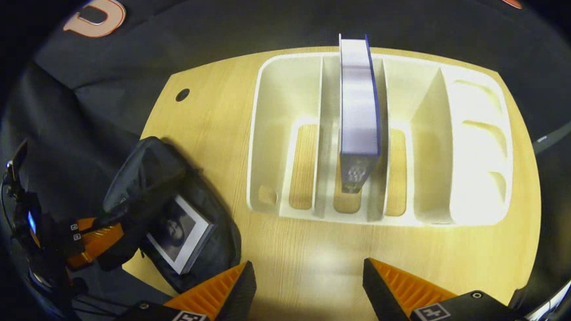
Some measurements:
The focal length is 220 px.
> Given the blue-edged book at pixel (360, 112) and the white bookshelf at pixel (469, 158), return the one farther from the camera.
white bookshelf
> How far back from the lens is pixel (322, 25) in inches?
15.7
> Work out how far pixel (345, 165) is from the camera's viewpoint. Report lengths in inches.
6.7
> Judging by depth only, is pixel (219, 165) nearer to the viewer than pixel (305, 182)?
No
